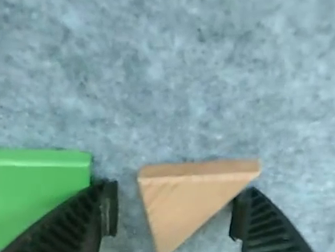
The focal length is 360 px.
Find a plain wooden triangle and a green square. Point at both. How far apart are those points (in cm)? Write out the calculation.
Plain wooden triangle: at (183, 196), depth ≈ 10.9 cm
Green square: at (27, 187), depth ≈ 10.7 cm
Offset across the image ≈ 4.6 cm
Depth offset = 10.9 − 10.7 = 0.2 cm
Straight-line distance = √(offset across the image² + depth offset²) = √(4.6² + 0.2²) = 4.6 cm
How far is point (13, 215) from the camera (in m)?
0.11
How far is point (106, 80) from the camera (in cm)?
9.9
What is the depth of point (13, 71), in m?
0.10
